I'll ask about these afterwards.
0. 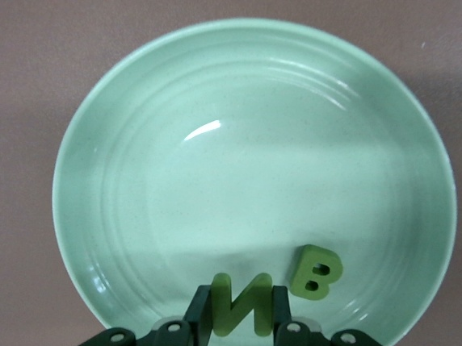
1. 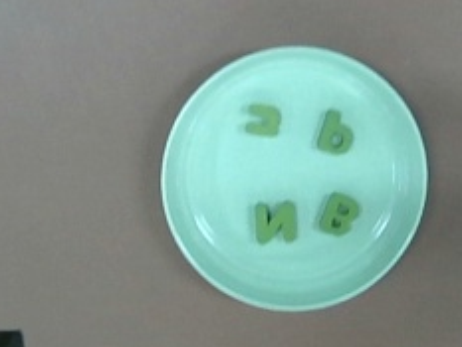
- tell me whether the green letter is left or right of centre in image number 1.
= right
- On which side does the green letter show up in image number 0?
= right
